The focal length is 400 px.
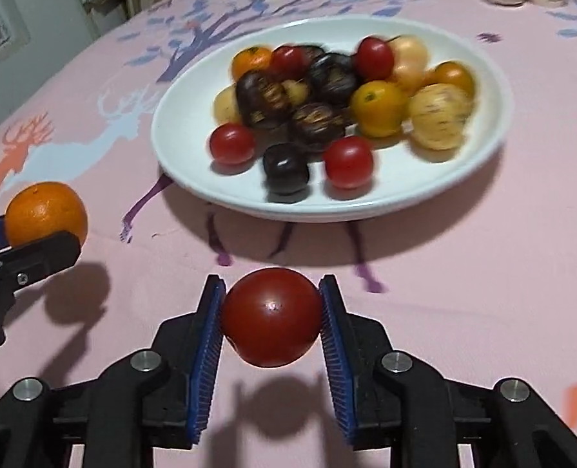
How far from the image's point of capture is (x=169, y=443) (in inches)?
2.67

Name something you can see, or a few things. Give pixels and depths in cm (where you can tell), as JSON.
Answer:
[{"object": "orange", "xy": [46, 215], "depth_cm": 16.6}, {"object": "red tomato", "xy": [272, 317], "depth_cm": 10.7}, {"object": "white plate", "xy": [483, 135]}]

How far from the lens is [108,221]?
0.858ft

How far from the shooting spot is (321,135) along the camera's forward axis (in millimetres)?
240

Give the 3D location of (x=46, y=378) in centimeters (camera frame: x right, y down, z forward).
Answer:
(-13.5, 8.6, 18.5)

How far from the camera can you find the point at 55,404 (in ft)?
0.223

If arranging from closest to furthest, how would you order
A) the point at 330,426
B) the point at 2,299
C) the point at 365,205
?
the point at 2,299 < the point at 330,426 < the point at 365,205

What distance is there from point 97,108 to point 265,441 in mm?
376

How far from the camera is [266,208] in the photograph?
18.9 centimetres

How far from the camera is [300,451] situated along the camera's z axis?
0.148 metres

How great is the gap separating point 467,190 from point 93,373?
23.7cm

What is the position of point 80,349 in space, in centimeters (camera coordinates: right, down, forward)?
(-11.6, 6.8, 19.6)

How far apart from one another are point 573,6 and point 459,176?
18.36 inches

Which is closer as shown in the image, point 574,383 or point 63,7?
point 574,383

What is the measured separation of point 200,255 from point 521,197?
0.644 feet

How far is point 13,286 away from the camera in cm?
13.8

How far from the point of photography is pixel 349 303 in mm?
193

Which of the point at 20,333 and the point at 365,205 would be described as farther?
the point at 20,333
